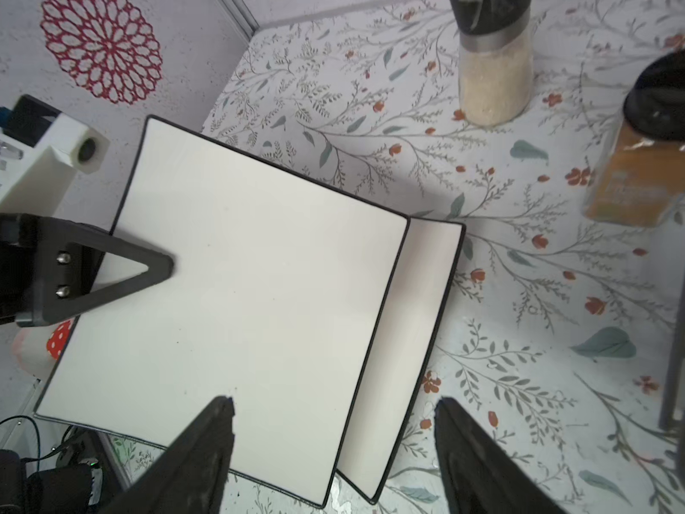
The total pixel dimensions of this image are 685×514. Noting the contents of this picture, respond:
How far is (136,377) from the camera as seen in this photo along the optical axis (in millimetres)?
210

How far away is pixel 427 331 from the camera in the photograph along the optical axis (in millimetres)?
245

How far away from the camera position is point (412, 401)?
0.769 ft

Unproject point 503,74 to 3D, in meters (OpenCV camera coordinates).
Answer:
(0.136, -0.145, 0.244)

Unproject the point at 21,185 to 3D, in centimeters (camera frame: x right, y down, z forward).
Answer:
(-21.6, -4.5, 18.6)

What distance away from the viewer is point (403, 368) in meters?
0.25

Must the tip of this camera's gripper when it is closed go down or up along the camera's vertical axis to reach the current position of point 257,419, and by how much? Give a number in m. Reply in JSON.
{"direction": "down", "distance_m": 0.066}

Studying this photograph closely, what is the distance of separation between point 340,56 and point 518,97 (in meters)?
0.29

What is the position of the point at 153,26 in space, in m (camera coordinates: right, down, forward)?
(-0.361, -0.413, 0.530)

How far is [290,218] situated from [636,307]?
0.818ft

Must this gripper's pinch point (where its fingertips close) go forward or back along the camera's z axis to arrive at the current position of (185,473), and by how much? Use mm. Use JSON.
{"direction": "back", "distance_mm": 29}

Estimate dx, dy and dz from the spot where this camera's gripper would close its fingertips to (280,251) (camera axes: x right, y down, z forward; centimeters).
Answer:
(-4.5, -5.2, 12.8)

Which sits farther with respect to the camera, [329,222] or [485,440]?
[329,222]

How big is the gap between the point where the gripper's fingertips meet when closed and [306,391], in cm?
13.7

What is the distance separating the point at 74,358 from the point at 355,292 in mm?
209

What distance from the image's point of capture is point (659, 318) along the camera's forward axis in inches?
7.71

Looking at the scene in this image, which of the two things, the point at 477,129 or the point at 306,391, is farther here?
the point at 477,129

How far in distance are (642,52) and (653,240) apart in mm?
165

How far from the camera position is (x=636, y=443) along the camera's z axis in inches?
7.22

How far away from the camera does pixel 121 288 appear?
0.672 ft

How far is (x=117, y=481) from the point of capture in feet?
1.15

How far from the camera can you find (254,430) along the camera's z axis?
216 mm

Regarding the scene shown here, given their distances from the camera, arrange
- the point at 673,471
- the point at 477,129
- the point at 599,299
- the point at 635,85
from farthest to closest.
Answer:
1. the point at 477,129
2. the point at 599,299
3. the point at 673,471
4. the point at 635,85

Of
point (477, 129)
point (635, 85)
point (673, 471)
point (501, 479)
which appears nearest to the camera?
point (501, 479)

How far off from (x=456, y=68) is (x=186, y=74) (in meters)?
0.56

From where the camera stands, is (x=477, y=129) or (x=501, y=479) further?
(x=477, y=129)

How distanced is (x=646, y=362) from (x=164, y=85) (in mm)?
782
